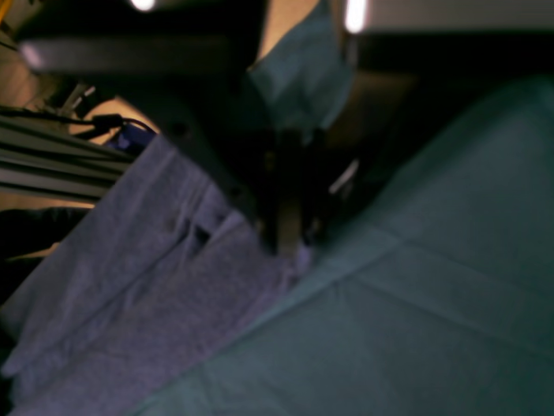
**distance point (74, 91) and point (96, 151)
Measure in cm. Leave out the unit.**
198.4

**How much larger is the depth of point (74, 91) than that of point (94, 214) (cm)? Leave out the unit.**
167.9

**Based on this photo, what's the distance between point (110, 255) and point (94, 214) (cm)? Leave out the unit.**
5.0

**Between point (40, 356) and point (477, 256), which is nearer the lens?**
point (477, 256)

